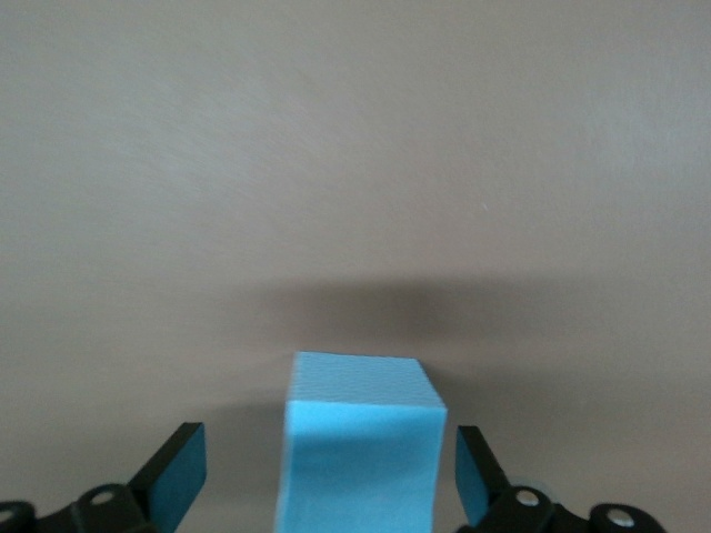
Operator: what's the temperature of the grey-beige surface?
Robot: Can't tell from a photo.
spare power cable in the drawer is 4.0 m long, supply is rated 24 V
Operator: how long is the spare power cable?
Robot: The spare power cable is 4.0 m long.
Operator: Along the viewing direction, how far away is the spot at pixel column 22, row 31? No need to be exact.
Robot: 18 cm.
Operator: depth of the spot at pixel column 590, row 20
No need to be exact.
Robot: 20 cm.
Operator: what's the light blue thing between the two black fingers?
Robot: It's a plain block with a matte, slightly textured surface.
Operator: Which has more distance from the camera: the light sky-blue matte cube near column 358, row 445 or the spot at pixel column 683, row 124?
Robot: The spot at pixel column 683, row 124.
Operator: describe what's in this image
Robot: A light blue block sits between two black gripper fingers with blue pads, over a plain grey-beige surface with soft shadows.
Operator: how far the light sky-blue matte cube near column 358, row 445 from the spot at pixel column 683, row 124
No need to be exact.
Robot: 21 cm.
